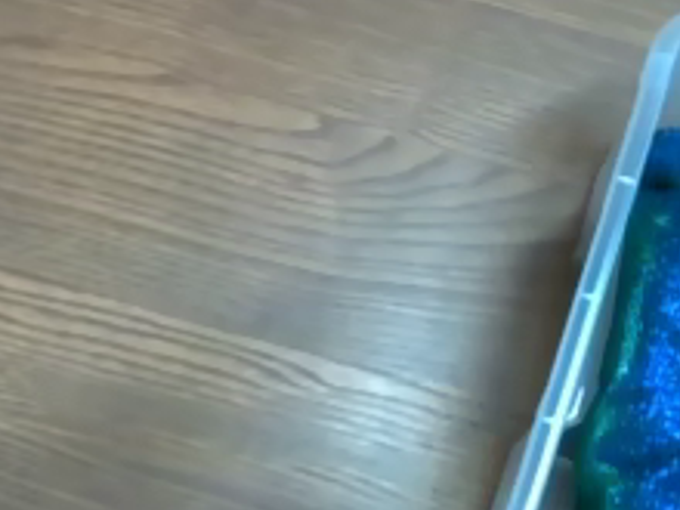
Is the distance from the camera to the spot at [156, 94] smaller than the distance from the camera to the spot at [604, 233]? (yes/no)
no
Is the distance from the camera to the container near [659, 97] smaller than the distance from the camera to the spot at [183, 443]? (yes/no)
yes
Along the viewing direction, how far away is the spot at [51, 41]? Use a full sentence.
The z-distance from the camera to the spot at [51, 41] is 21.3 inches.
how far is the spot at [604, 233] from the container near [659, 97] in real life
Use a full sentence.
The distance separating the container near [659, 97] and the spot at [604, 233] is roughly 2.4 inches.
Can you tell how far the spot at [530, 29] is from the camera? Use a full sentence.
The depth of the spot at [530, 29] is 21.6 inches.
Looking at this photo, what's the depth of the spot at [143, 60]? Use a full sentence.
The spot at [143, 60] appears at a camera distance of 21.2 inches.
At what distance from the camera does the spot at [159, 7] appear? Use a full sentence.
The distance between the lens and the spot at [159, 7] is 21.5 inches.
